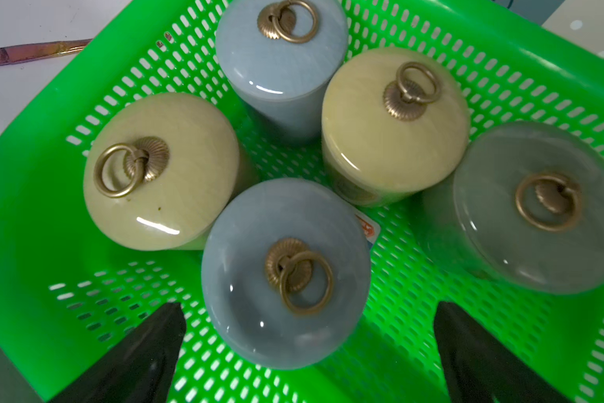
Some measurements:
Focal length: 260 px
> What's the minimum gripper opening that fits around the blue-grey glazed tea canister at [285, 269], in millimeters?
78 millimeters
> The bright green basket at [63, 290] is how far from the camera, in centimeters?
13.2 centimeters
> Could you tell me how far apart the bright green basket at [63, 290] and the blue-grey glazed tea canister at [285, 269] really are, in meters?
0.116 meters
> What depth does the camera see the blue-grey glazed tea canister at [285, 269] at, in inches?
4.4 inches
